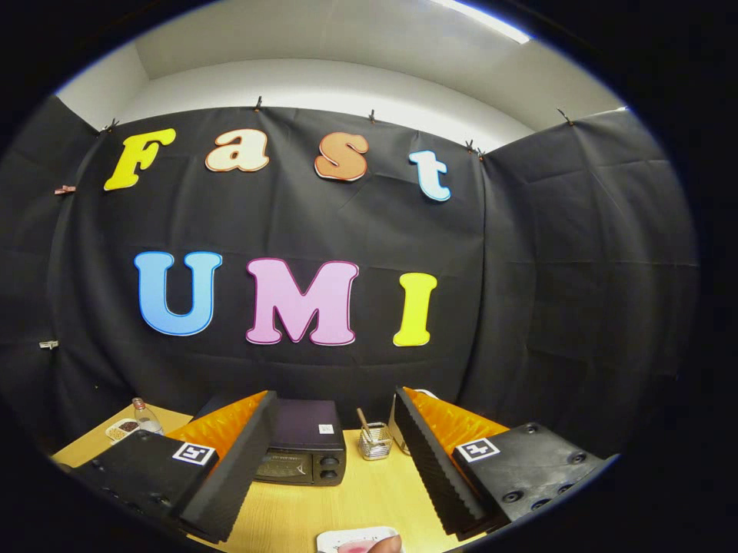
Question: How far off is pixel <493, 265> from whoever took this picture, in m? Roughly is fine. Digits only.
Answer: 1.03

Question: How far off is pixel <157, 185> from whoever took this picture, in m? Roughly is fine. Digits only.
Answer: 0.63

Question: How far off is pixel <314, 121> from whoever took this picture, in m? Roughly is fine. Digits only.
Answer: 0.86

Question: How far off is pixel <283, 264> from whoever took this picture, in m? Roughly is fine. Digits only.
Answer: 0.76

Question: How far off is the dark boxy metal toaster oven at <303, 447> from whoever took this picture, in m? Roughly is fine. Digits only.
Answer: 0.35

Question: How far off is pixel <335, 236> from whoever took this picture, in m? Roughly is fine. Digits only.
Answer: 0.83

